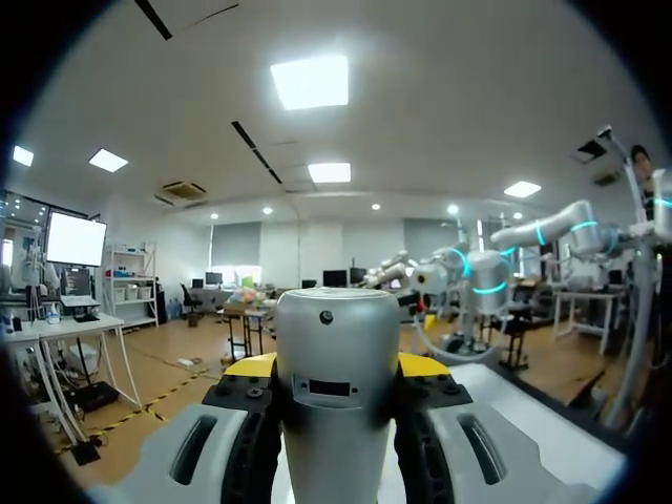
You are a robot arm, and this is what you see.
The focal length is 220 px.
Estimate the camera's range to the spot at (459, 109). 1.63 m
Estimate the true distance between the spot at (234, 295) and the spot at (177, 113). 1.99 m
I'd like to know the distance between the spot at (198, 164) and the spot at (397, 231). 4.12 m
